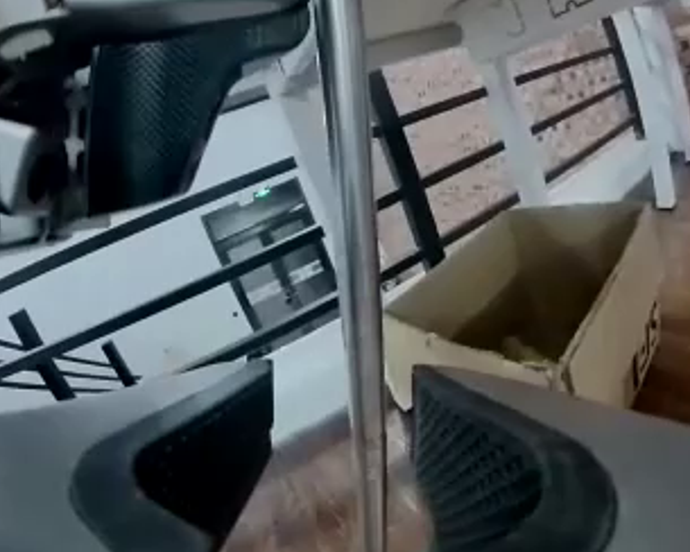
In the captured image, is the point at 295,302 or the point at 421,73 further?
the point at 295,302

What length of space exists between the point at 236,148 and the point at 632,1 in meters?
5.866

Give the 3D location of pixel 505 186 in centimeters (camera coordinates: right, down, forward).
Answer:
(129.2, -67.8, 251.6)

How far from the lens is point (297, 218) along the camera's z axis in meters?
6.328

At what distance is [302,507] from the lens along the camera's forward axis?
0.586m

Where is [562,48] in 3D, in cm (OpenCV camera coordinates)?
(127.3, -124.5, 148.1)

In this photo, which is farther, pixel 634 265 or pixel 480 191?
pixel 480 191

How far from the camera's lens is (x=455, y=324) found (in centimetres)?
64.6

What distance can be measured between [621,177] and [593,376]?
3.923ft

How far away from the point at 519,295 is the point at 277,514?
0.663 metres

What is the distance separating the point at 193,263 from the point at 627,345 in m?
5.911

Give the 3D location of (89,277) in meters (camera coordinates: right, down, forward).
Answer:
(-3.993, 0.173, 4.705)

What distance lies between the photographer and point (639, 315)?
1.381 feet

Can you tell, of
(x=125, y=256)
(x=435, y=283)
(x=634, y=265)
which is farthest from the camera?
(x=125, y=256)

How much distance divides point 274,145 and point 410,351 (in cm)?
582.7

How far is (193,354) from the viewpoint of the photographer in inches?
217.33

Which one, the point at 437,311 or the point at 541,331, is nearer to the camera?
the point at 437,311

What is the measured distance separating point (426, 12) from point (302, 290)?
6472 mm

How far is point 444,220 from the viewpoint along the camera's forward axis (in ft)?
11.474

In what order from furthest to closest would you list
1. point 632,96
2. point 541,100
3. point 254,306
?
1. point 254,306
2. point 541,100
3. point 632,96

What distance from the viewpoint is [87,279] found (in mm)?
4695

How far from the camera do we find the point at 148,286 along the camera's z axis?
5202 mm

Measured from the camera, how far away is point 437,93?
259.2cm
